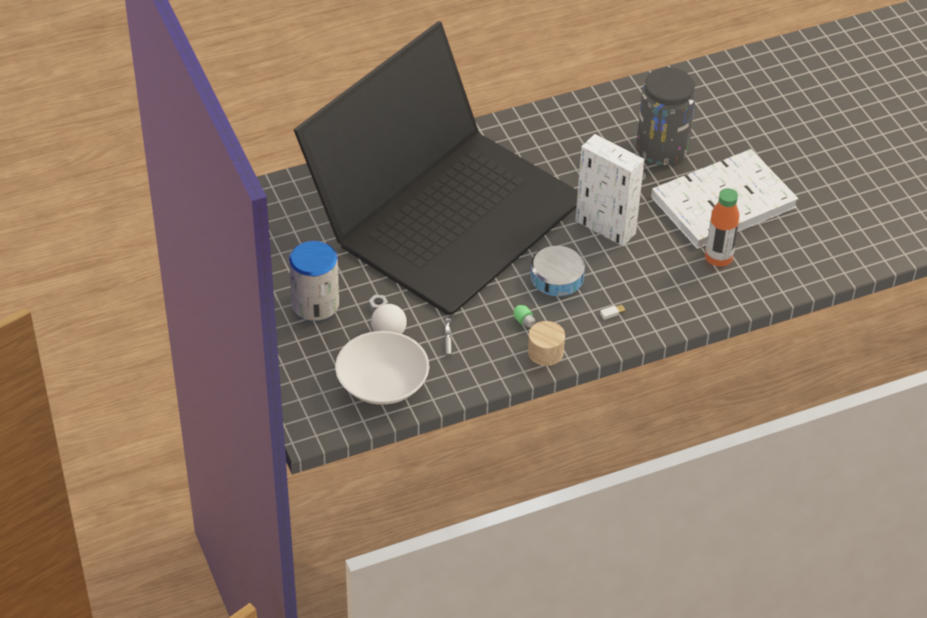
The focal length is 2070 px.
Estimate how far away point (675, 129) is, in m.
3.415
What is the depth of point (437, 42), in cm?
340.5
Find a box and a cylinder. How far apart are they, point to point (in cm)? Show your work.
Box: pixel (609, 189), depth ≈ 328.7 cm
Cylinder: pixel (546, 343), depth ≈ 315.3 cm
Gap across the image ≈ 26.3 cm
Depth gap = 328.7 - 315.3 = 13.4 cm
Straight-line distance = sqrt(gap across the image^2 + depth gap^2) = sqrt(26.3^2 + 13.4^2) = 29.5 cm
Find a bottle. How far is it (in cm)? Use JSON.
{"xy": [723, 229], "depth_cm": 326.4}
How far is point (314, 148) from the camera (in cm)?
325.5
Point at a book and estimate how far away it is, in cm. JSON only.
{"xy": [704, 187], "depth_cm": 341.8}
